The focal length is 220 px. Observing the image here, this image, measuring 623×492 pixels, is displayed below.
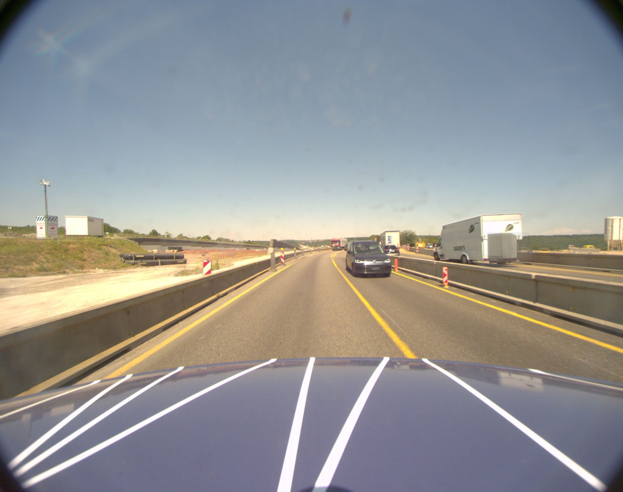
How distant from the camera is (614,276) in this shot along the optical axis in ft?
30.8

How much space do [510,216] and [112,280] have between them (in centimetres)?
2300

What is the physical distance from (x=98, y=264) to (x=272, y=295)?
24.5 metres

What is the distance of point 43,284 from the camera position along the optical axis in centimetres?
1206

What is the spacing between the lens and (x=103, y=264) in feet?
71.8

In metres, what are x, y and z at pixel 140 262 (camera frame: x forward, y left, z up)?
(25.37, 20.03, -1.63)

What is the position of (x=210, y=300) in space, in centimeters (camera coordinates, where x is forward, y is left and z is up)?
(636, 297, -151)

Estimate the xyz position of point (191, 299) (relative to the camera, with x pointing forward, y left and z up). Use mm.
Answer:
(5328, 2956, -1241)

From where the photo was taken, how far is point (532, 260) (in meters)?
11.7

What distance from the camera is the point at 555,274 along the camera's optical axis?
10294mm

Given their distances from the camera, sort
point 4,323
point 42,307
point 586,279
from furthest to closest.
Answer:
point 586,279
point 42,307
point 4,323

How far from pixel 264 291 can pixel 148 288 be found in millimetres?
5664

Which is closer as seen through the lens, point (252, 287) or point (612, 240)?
point (252, 287)

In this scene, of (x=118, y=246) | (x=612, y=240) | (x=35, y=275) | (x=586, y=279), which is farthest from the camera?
(x=612, y=240)

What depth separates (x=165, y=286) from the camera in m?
10.3

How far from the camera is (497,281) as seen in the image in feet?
18.7

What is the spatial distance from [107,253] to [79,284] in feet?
62.0

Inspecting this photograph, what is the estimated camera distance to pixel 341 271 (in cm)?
1396

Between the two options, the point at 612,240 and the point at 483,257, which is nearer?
the point at 483,257

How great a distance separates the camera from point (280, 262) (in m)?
19.8

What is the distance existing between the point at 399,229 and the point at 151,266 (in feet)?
124

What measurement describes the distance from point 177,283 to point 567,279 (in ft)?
57.1
